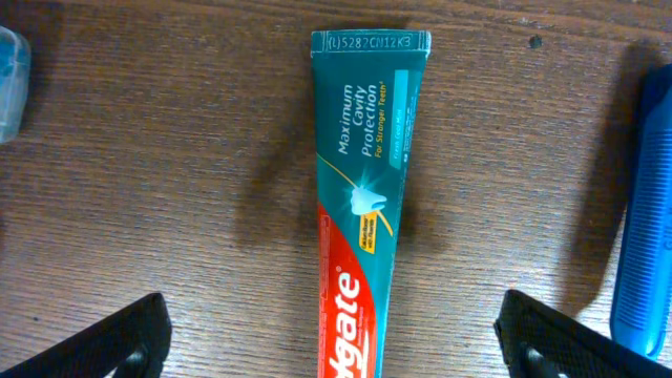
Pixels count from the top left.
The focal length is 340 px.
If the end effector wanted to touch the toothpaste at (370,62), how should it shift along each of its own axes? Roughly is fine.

Move 1 cm right, 6 cm up and 3 cm forward.

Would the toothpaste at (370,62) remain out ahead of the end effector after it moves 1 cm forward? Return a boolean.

True

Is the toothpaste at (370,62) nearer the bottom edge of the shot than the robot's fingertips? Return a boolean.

False.

